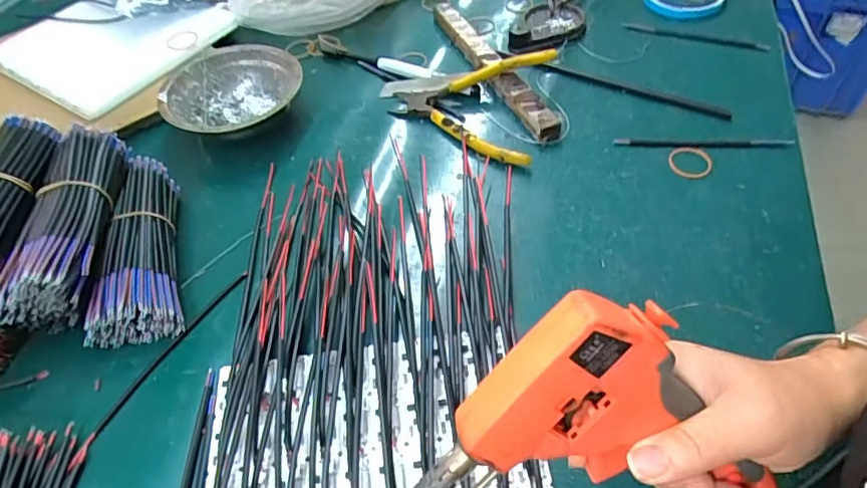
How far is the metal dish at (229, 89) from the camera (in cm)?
52.2
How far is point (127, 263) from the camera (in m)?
0.393
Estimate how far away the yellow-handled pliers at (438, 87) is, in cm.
52.3
